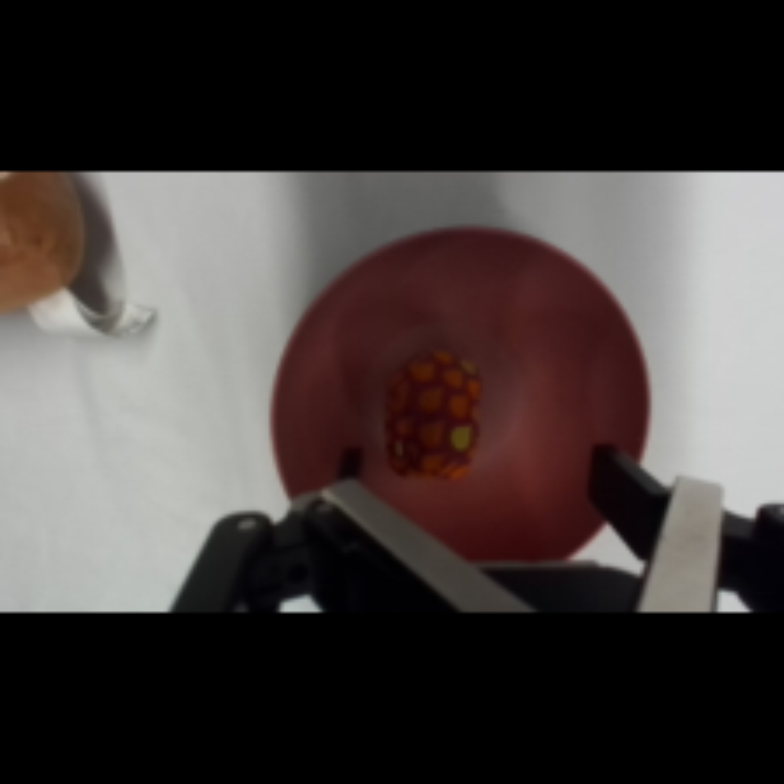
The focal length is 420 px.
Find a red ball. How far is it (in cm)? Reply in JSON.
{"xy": [435, 418], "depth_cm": 19.4}
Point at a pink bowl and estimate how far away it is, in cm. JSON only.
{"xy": [544, 334], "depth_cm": 22.3}
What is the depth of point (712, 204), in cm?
23.3
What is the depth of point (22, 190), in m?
0.169
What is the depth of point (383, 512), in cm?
9.8
